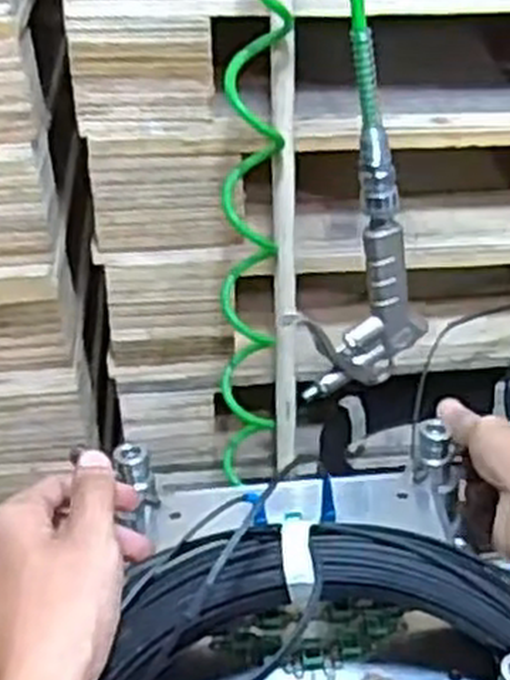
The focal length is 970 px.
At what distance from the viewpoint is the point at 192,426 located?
1051 mm

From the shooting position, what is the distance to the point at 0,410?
1.05 m

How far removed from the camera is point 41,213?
0.93 metres

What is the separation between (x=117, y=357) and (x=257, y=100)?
1.000 ft

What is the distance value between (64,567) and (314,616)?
12.6 centimetres

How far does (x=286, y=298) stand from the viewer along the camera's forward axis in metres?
0.89

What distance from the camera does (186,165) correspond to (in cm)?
90.8

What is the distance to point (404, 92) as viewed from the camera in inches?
36.08

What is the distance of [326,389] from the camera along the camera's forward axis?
646 mm

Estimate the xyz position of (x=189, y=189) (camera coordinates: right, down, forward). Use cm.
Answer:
(-6.0, -14.0, 91.6)

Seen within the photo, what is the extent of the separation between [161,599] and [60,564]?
0.05 meters

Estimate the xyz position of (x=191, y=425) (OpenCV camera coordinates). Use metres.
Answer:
(-0.067, 0.091, 1.050)

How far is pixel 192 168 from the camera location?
0.91 meters

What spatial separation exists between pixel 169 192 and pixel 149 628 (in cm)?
55.4

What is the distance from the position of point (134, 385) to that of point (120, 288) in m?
0.11

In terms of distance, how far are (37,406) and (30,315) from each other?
11.8 cm

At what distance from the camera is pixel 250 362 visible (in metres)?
1.02

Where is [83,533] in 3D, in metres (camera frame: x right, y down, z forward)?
(-0.076, 0.086, 0.441)
